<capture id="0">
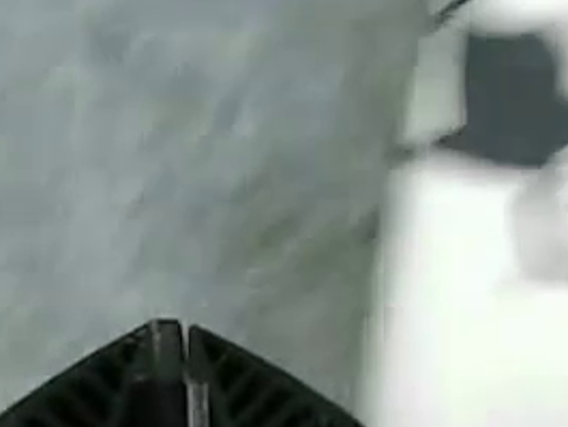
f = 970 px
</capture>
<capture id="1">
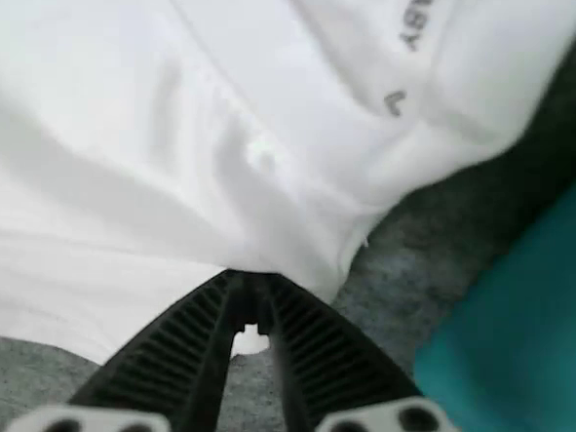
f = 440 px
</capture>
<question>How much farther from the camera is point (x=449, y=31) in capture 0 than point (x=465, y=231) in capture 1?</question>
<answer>61 millimetres</answer>
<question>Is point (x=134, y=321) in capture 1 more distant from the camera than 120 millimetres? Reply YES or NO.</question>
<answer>YES</answer>
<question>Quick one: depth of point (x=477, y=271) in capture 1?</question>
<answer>127 millimetres</answer>
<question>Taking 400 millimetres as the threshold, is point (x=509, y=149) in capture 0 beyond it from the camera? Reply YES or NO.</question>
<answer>NO</answer>
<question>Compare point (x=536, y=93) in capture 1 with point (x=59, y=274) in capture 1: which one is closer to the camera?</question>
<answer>point (x=536, y=93) in capture 1</answer>
